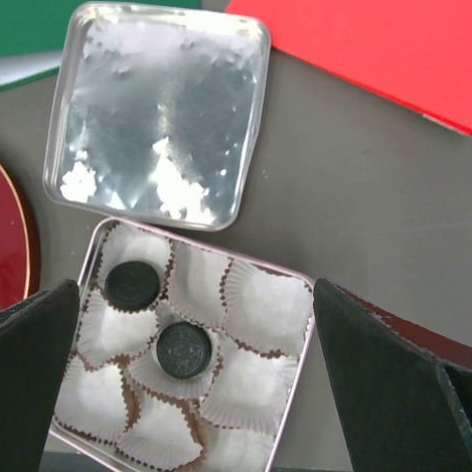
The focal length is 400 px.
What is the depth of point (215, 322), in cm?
30.7
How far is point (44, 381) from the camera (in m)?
0.12
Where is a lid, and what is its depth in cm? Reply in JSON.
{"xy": [157, 112], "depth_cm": 35.1}
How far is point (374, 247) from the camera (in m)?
0.30
